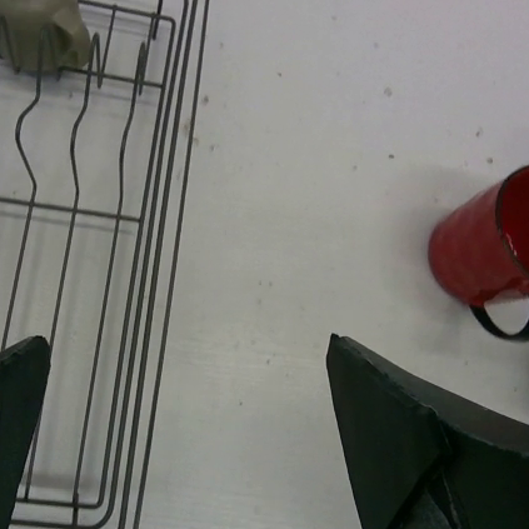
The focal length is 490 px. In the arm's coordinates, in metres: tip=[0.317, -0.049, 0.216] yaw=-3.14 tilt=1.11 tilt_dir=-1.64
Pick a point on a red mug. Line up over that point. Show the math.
Red mug: pixel (525, 239)
Going straight down, the gripper lands at: (154, 404)
Error right in the picture ≈ 0.287 m
Error up in the picture ≈ 0.128 m
Picture right, in the arm's axes = (cos(yaw), sin(yaw)) = (cos(-3.14), sin(-3.14)) = (-1.000, -0.002)
Picture up, in the arm's axes = (-sin(yaw), cos(yaw)) = (0.002, -1.000)
Move = error right * picture right + error up * picture up = 0.287 * (-1.000, -0.002) + 0.128 * (0.002, -1.000) = (-0.287, -0.129) m
Target = tip + move = (0.317, -0.049) + (-0.287, -0.129) = (0.030, -0.178) m
Distance to move = sqrt((-0.287)^2 + (-0.129)^2) = 0.315 m
Lined up already (within 0.02 m)? 0.315 >= 0.02, so no
